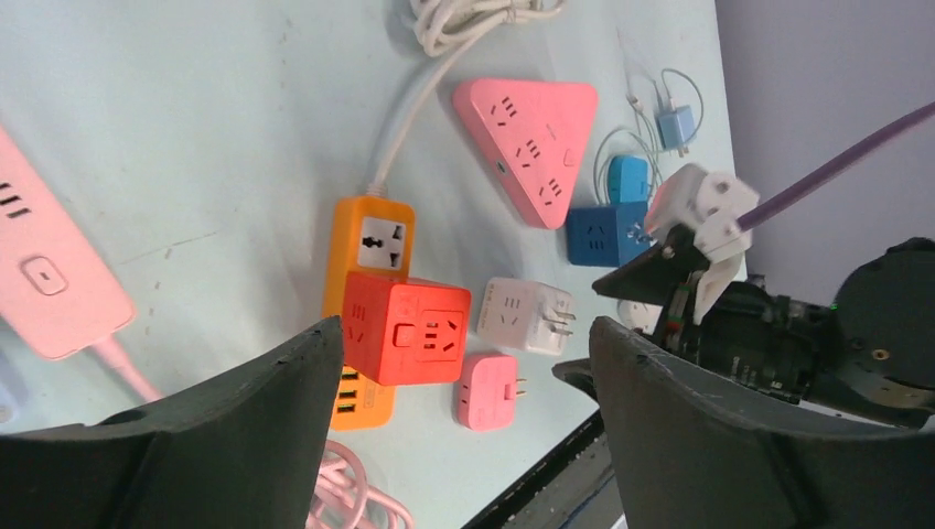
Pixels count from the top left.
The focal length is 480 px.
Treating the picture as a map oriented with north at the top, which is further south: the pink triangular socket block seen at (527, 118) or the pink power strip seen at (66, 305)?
The pink power strip.
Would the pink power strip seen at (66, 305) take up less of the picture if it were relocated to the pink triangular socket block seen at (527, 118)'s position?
Yes.
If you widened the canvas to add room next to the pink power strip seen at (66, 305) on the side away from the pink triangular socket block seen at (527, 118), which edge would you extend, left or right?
Left.
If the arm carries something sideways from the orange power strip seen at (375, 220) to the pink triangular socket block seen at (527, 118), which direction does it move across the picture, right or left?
Right.
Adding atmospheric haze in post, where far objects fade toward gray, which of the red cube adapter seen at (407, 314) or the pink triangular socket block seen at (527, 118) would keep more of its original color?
The red cube adapter.
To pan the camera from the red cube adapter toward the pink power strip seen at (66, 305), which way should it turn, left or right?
Left.
